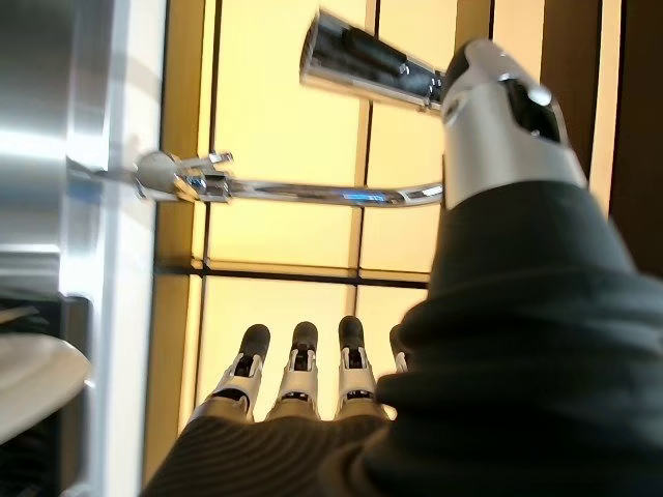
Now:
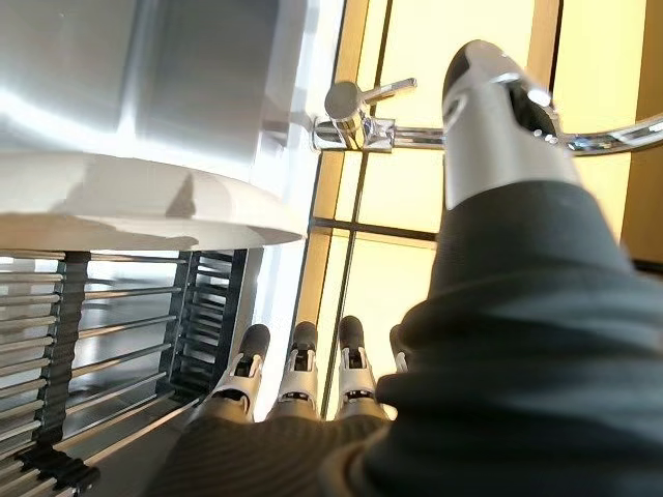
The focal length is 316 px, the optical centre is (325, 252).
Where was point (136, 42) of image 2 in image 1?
out of view
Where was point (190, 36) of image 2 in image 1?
out of view
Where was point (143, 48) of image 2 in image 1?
out of view
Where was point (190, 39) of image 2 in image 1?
out of view
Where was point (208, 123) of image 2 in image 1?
out of view
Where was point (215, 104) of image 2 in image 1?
out of view
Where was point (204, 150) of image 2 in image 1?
out of view
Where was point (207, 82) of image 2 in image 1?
out of view
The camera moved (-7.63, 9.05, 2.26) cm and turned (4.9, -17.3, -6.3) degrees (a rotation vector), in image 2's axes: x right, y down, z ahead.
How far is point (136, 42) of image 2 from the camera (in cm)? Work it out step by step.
Match in image 1: out of view, so can't triangulate
Estimated depth ≈ 34.2 cm
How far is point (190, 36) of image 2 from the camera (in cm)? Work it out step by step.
Match in image 1: out of view, so can't triangulate
Estimated depth ≈ 33.1 cm
